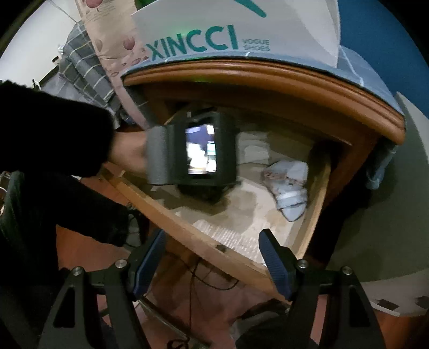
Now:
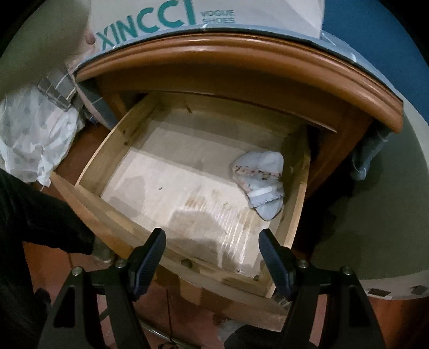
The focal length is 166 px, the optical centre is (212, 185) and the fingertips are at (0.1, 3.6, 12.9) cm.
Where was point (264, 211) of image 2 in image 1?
[289, 213]
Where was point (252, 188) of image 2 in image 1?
[280, 191]
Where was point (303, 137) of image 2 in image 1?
[325, 150]
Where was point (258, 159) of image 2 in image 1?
[286, 167]
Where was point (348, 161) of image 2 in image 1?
[363, 171]
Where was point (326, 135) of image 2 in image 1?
[344, 148]
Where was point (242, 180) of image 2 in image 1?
[272, 184]
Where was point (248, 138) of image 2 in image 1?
[279, 149]
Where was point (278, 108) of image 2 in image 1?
[305, 123]
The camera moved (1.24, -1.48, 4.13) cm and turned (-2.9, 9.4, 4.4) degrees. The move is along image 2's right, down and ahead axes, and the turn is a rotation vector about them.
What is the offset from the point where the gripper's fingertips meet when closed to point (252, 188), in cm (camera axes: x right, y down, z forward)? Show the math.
Match in image 1: (280, 191)
Lens distortion: small
With the camera's turn undone = (280, 191) rotated by (2.9, -9.4, -4.4) degrees = (250, 179)
Parallax in y = 179 - 188 = -9 px, too small to triangulate
Estimated depth: about 24.4 cm
Right of the camera: about 6.1 cm
Down from the camera: about 0.4 cm
From the fingertips = (right, down, depth) - fingertips = (6.1, 0.4, 24.4) - (0.1, 3.6, 12.9) = (6.0, -3.2, 11.5) cm
Between the fingers? no
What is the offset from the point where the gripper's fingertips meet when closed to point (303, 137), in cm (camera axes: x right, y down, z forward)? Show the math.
Match in image 1: (325, 150)
Lens distortion: too large to triangulate
Estimated depth: about 24.1 cm
Right of the camera: about 15.5 cm
Down from the camera: about -8.1 cm
From the fingertips = (right, down, depth) - fingertips = (15.5, -8.1, 24.1) - (0.1, 3.6, 12.9) = (15.4, -11.7, 11.2) cm
Between the fingers? no
